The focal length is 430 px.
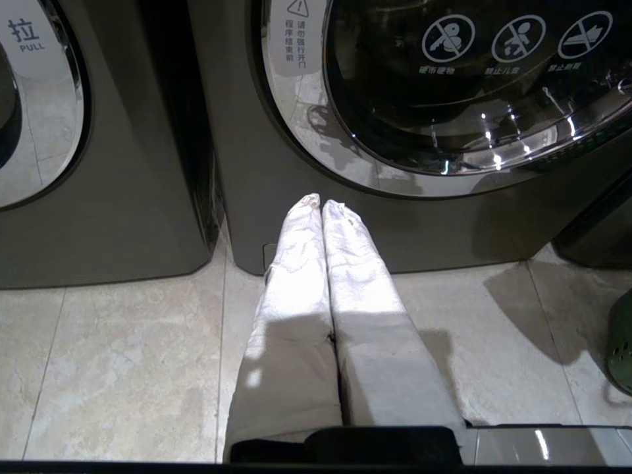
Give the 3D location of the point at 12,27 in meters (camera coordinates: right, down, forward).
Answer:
(-0.290, -0.200, 0.392)

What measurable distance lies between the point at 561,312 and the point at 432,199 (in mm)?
460

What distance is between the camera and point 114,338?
0.829 m

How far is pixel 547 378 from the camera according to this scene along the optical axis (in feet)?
2.835

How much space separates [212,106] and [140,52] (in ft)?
0.324

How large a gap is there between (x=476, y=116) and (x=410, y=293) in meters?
0.451

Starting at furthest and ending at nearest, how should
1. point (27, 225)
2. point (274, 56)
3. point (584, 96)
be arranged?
point (27, 225), point (584, 96), point (274, 56)

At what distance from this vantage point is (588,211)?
0.883 m

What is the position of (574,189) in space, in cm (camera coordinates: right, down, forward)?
(42.1, -7.7, 74.3)

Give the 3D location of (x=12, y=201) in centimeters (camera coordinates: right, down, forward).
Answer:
(-43.9, -5.1, 59.2)

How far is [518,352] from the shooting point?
0.886 m

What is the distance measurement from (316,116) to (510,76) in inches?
8.93

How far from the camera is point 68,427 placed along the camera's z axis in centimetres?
74.6

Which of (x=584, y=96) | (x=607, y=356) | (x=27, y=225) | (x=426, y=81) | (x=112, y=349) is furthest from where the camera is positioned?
(x=607, y=356)

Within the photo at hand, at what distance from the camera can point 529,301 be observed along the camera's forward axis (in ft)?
3.096

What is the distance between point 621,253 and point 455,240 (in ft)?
1.225

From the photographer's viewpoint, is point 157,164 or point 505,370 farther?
point 505,370

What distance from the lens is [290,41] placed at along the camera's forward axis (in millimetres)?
434

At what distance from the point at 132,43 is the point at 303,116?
0.203 m

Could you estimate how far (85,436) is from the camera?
74.2cm

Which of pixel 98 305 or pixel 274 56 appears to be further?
pixel 98 305

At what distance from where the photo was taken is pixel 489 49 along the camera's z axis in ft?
1.583

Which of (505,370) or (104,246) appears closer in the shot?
(104,246)
